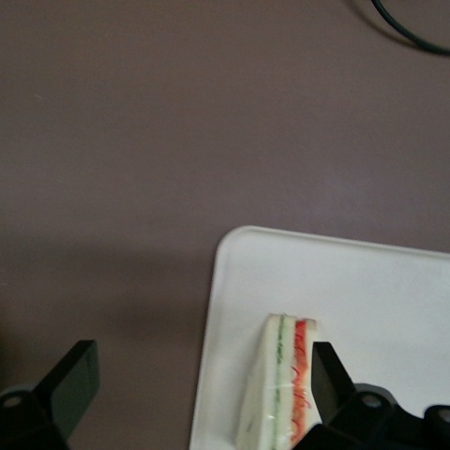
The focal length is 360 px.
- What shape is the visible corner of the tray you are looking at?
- The corner of the tray is rounded.
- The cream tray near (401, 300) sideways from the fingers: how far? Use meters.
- Right: 0.187 metres.
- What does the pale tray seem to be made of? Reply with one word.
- Plastic
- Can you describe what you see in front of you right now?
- I'm looking down at a plain brownish surface with a pale tray on it, and what looks like a sandwich with green and red layers is lying on the tray. The dark jaws of my gripper show at the bottom of the view, one on each side of the sandwich. A dark cable curves across the top right corner.
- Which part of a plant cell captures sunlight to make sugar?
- The chloroplast
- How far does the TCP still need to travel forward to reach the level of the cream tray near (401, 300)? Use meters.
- 0.207 metres.
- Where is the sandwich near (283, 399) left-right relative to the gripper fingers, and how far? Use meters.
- Right: 0.055 metres.
